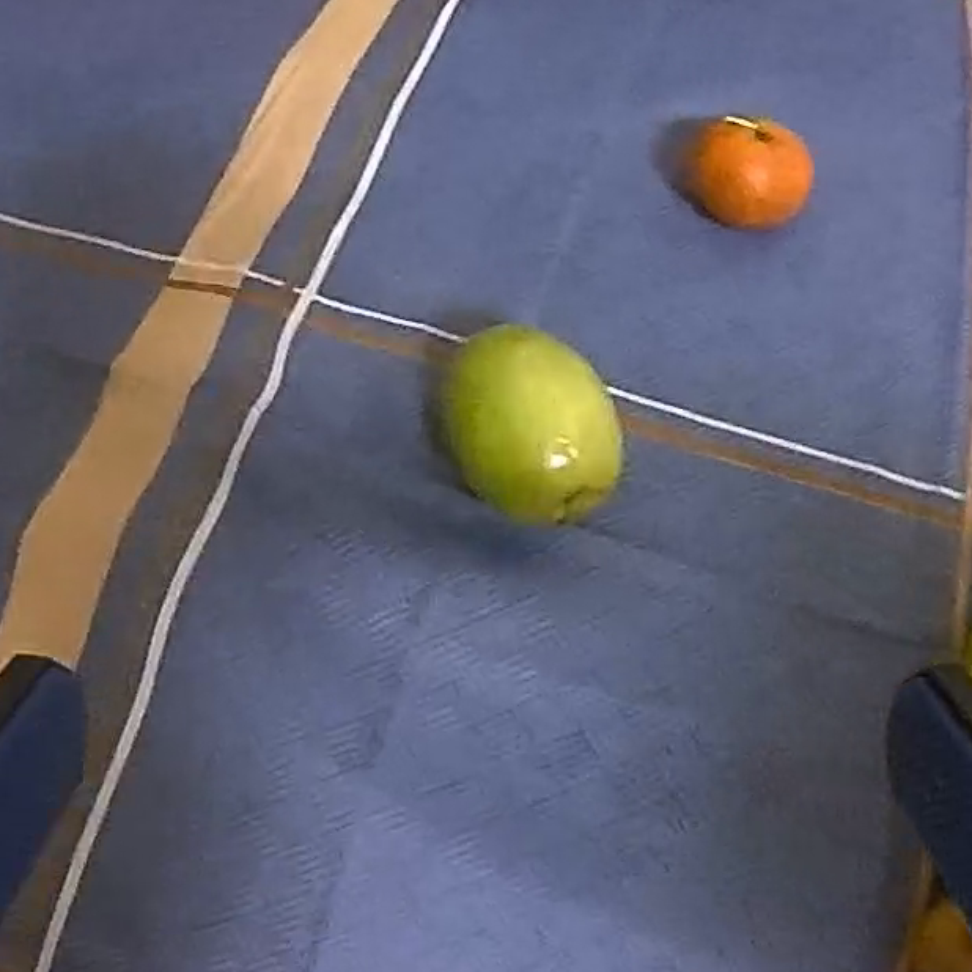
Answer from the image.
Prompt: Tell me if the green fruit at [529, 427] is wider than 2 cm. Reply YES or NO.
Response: YES

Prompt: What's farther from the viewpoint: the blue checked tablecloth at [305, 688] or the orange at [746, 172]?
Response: the orange

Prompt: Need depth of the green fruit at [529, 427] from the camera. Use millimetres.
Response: 212 mm

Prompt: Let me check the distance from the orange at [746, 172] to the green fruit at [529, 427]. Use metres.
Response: 0.106 m

